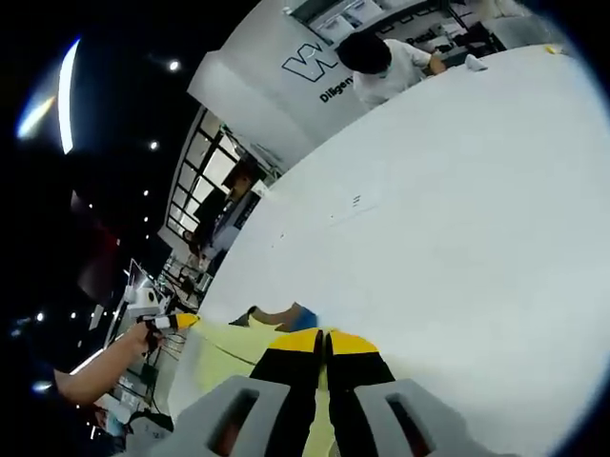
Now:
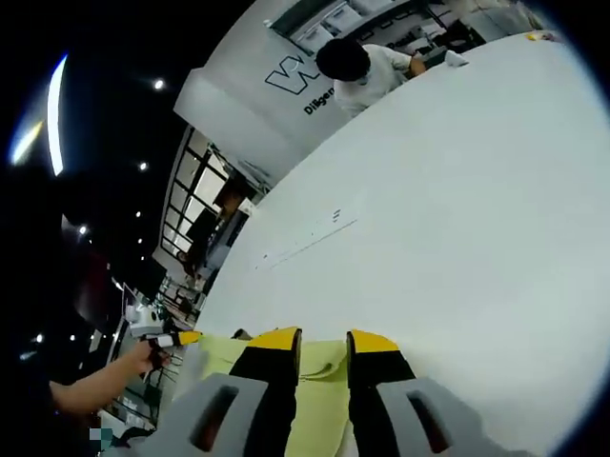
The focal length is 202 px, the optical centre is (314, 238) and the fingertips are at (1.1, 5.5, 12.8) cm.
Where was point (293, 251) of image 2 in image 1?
[307, 234]
